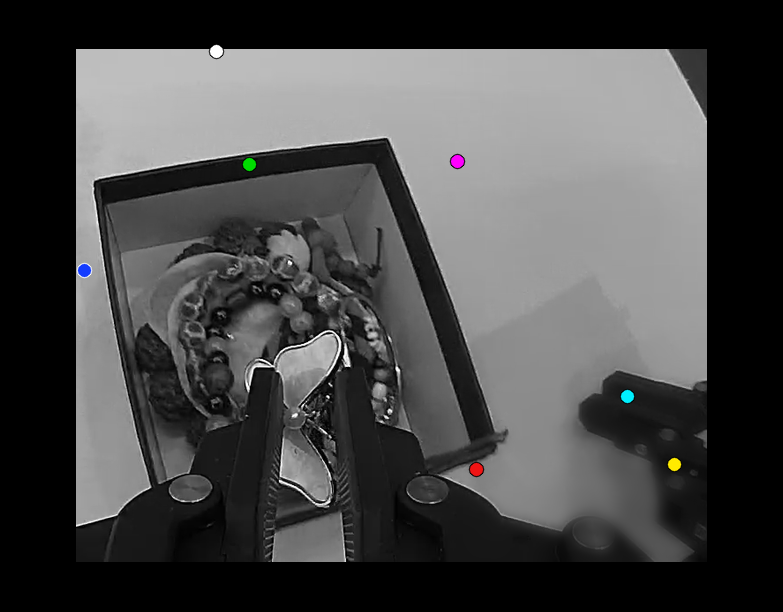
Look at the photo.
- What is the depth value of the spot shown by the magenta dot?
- about 27.3 centimeters
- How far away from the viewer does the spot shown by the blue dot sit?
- about 19.6 centimeters
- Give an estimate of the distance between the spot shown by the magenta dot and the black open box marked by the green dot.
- about 13.2 centimeters
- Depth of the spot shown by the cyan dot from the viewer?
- about 22.7 centimeters
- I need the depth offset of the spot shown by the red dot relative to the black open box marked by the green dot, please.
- about 5.3 centimeters
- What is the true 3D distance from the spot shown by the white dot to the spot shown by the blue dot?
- about 13.5 centimeters
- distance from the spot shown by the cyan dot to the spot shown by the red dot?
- about 7.5 centimeters
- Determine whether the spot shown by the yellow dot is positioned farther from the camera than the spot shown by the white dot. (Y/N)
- N
